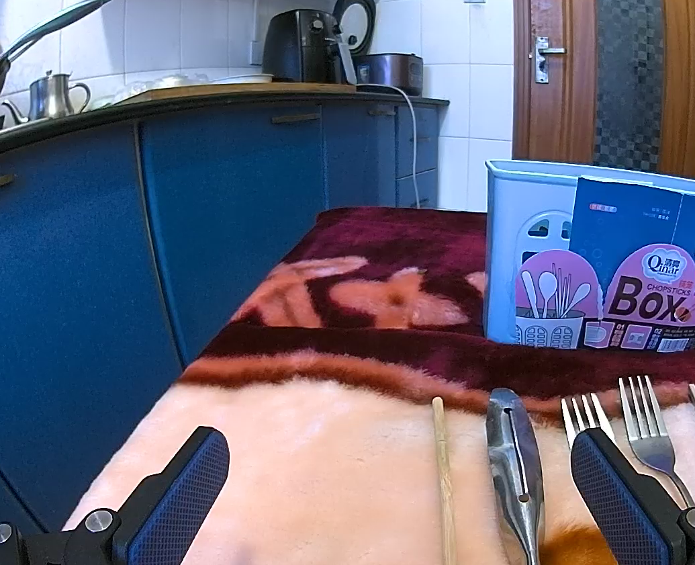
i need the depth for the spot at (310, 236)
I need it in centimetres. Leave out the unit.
46.6
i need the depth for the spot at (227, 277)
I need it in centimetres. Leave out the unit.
74.8
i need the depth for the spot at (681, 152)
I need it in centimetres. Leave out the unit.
104.9
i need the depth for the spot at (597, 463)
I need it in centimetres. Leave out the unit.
8.2
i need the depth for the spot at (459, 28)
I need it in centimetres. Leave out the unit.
133.0
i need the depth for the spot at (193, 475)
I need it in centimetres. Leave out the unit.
8.9
